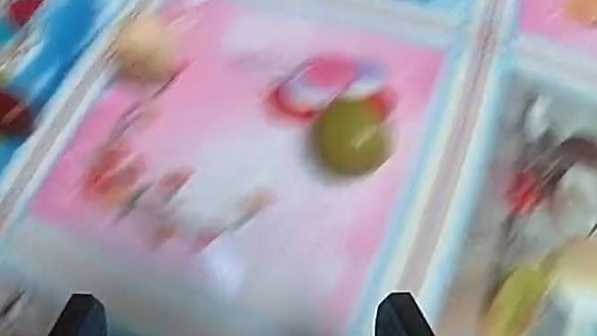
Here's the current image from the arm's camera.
range to the green fruit @ (351, 139) = 0.167 meters
the green fruit @ (351, 139) width = 0.025 meters
